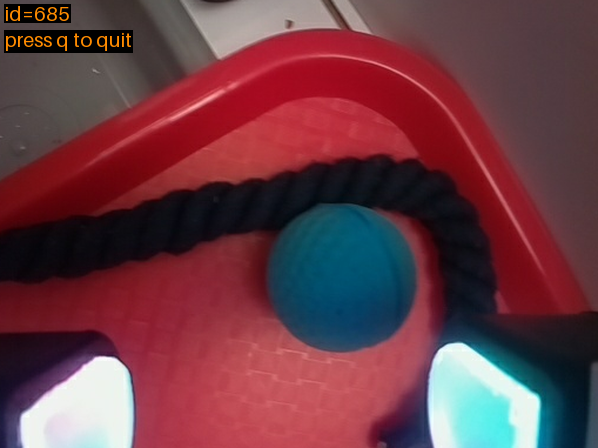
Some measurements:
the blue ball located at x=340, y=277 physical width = 4 centimetres
